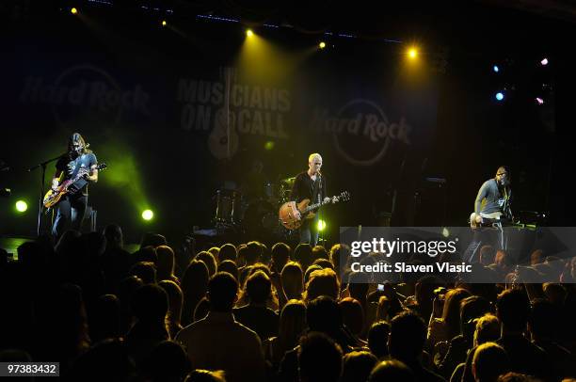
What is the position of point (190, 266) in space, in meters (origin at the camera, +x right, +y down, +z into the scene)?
(-0.89, 0.69, 4.75)

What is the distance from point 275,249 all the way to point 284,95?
8.65 metres

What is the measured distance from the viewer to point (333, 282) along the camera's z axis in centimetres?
420

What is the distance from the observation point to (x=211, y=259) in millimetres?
5695

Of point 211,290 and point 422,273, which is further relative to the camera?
point 422,273

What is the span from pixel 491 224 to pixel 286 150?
5.70 meters

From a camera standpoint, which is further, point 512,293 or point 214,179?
point 214,179

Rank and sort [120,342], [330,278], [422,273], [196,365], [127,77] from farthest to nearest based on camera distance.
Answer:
[127,77], [422,273], [330,278], [196,365], [120,342]

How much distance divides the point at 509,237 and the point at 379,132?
4.87m

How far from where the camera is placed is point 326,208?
14.6m

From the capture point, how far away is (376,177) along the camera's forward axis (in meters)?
15.1

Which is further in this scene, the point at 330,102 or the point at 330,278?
the point at 330,102

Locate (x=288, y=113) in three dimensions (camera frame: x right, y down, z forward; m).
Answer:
(0.01, -2.14, 14.32)

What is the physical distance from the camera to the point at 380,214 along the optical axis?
14.7 m

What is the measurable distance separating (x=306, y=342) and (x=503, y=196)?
419 inches

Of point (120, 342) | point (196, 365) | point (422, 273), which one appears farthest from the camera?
point (422, 273)

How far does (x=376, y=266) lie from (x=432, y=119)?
995 centimetres

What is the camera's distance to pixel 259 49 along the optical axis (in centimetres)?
1390

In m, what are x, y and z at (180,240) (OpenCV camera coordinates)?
(-2.32, 1.07, 11.20)

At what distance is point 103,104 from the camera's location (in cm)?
1302

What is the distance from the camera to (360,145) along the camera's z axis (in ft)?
49.0

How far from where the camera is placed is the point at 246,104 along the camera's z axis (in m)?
14.1

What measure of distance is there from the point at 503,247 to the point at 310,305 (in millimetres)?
9536
